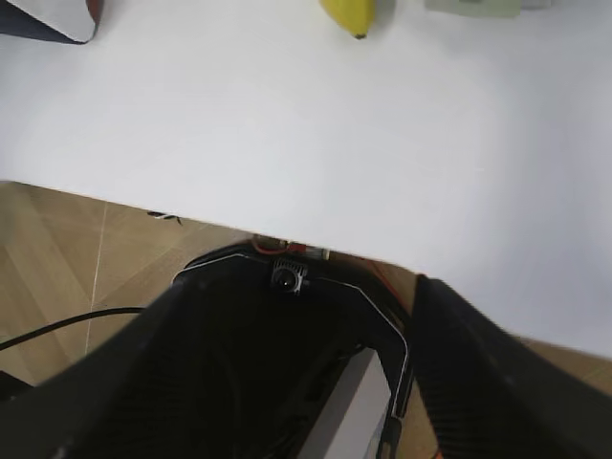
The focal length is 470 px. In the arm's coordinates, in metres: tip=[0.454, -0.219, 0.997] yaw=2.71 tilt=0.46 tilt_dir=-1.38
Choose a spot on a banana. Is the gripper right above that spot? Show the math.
Banana: at (354, 14)
Going straight down, the gripper lands at: (380, 235)
Offset right in the picture: about -0.013 m
Offset up in the picture: about 0.133 m
Picture right, in the arm's axes = (cos(yaw), sin(yaw)) = (cos(2.71), sin(2.71)) = (-0.908, 0.418)
Picture up, in the arm's axes = (-sin(yaw), cos(yaw)) = (-0.418, -0.908)
Move = offset right * picture right + offset up * picture up = -0.013 * (-0.908, 0.418) + 0.133 * (-0.418, -0.908) = (-0.044, -0.126) m
Target = tip + move = (0.454, -0.219) + (-0.044, -0.126) = (0.410, -0.345) m
Length of the move = sqrt((-0.044)^2 + (-0.126)^2) = 0.133 m
Lined up (within 0.02 m)? 0.133 >= 0.02, so no
